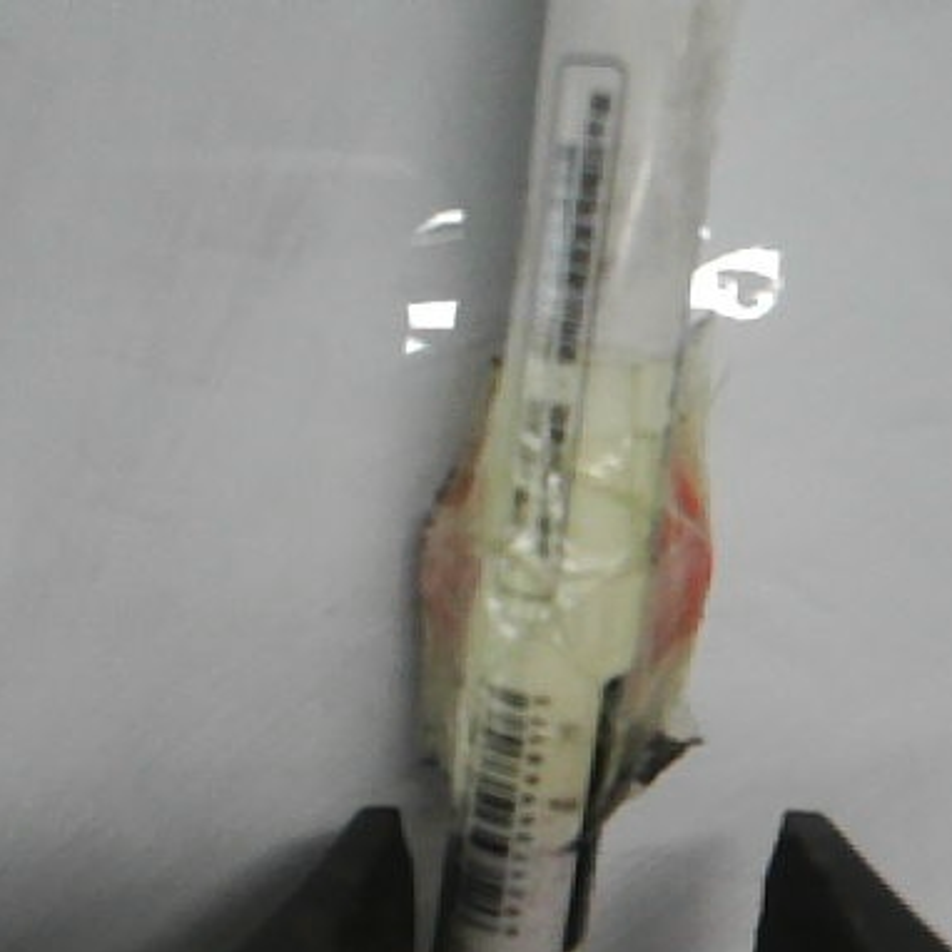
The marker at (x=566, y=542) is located 4 cm from the end effector's fingertips.
